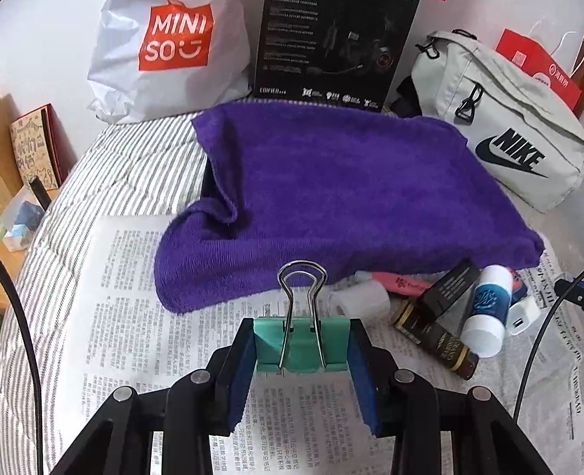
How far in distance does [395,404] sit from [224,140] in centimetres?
24.1

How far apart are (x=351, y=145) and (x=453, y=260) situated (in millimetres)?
182

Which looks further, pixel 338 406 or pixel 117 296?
pixel 117 296

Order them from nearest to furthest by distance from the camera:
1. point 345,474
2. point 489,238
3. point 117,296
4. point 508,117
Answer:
point 345,474
point 117,296
point 489,238
point 508,117

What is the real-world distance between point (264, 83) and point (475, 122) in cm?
32.2

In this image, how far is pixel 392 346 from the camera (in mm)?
162

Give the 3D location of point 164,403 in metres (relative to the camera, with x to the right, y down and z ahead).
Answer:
(-0.040, 0.050, 0.064)

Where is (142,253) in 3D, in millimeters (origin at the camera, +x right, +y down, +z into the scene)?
(-115, 10, 183)

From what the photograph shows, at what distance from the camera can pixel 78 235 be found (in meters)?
0.188

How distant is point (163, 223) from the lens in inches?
8.02

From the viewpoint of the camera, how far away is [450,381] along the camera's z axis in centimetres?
14.5

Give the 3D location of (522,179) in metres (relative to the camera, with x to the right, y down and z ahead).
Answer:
(0.370, -0.104, 0.305)

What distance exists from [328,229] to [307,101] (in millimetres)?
269

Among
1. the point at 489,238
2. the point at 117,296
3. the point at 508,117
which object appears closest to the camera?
the point at 117,296

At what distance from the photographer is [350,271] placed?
0.599ft

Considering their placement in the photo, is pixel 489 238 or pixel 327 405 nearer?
pixel 327 405

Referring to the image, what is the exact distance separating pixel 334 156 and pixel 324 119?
0.056 meters

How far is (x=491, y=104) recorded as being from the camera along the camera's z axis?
27.5cm

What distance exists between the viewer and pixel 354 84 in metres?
0.359

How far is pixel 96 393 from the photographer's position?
0.369ft

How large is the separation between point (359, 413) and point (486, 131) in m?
0.402

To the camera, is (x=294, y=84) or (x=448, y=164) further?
(x=294, y=84)

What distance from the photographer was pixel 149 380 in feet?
0.422
